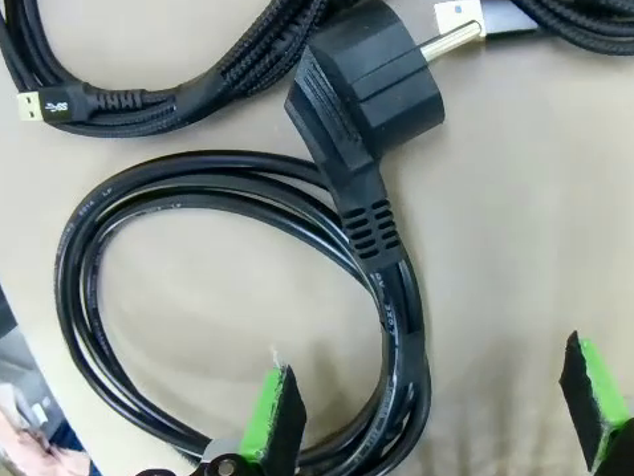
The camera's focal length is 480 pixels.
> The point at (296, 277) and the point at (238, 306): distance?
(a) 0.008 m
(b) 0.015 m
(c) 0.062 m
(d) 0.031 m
d
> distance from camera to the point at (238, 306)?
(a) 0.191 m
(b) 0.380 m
a
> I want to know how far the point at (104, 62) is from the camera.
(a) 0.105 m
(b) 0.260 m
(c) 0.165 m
c
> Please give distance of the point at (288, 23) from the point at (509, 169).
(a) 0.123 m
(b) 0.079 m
b
